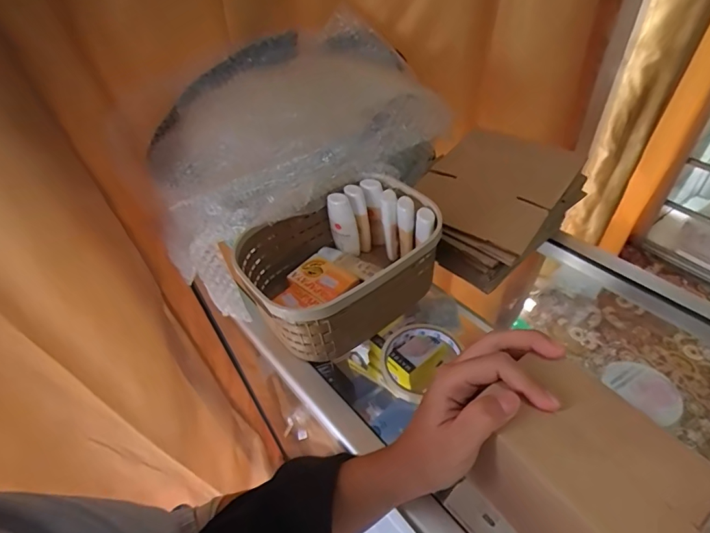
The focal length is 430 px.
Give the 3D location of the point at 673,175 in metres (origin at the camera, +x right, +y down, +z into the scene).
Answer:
(1.083, -0.309, 1.480)

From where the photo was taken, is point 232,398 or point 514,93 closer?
point 514,93

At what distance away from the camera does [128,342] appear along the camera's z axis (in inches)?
24.62

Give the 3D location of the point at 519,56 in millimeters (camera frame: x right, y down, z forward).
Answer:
(296, -376, 779)

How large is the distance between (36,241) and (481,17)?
718 millimetres

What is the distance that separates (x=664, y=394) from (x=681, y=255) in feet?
4.527

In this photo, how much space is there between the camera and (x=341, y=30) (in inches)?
26.11

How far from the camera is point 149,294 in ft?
2.032

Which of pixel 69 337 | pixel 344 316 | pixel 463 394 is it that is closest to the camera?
pixel 463 394

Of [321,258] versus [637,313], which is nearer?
[321,258]

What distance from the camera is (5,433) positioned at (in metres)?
0.549

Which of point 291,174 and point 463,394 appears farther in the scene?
point 291,174

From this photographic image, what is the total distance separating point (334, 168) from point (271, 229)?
105mm

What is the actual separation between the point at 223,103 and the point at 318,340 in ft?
1.193

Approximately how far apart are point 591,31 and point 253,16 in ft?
1.927

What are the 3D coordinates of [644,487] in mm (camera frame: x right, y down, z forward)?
(166, 126, 248)

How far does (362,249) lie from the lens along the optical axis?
56.4 cm

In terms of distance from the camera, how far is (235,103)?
1.973ft

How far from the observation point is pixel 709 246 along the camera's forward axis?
5.268 feet

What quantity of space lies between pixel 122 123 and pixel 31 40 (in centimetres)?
19.6

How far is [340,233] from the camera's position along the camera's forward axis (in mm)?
538

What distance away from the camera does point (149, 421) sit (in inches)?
28.90

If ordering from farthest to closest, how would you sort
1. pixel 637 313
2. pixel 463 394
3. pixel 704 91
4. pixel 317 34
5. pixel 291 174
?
pixel 637 313, pixel 704 91, pixel 317 34, pixel 291 174, pixel 463 394
